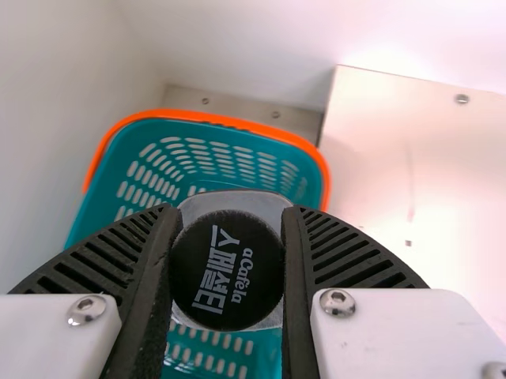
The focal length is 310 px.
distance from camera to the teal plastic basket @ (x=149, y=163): 43.7cm
